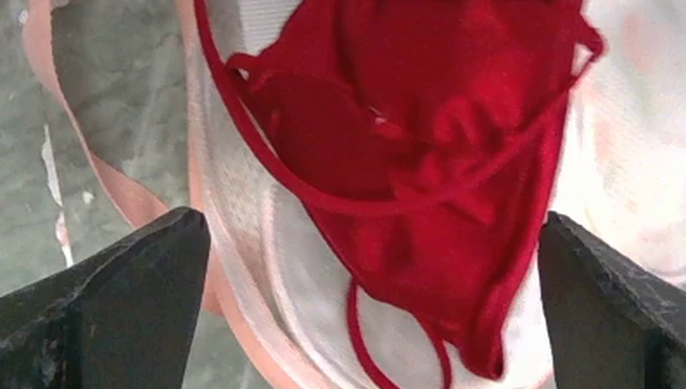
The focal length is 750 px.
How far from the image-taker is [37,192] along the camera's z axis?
23.1cm

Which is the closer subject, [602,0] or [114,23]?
[114,23]

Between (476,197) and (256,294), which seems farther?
(476,197)

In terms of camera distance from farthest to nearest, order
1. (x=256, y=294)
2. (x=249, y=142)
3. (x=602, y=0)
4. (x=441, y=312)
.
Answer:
(x=602, y=0) > (x=441, y=312) > (x=256, y=294) > (x=249, y=142)

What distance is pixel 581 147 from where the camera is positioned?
33.0 centimetres

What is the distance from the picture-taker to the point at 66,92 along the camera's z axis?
0.754 feet

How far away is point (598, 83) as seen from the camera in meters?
0.331

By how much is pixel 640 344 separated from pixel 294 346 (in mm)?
163

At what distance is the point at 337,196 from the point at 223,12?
7.0 cm

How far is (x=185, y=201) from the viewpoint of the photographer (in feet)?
0.829

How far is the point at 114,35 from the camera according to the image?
233mm

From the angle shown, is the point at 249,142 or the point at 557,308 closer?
the point at 557,308

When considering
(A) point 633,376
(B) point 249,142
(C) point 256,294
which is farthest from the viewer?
(C) point 256,294

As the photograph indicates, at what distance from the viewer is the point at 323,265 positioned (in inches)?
10.21

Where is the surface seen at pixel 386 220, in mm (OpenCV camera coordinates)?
(14, 8, 242)

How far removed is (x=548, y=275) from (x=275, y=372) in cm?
12.0

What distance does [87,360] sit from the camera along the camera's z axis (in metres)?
0.098

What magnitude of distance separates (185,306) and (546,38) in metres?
0.176

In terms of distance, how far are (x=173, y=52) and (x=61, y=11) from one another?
0.116 feet

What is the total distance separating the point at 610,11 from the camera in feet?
1.090

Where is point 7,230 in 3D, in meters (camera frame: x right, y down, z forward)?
(-0.098, 0.010, 0.229)

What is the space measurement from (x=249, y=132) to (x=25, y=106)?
0.069 meters

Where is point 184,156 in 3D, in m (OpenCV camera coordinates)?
(-0.052, -0.013, 0.250)
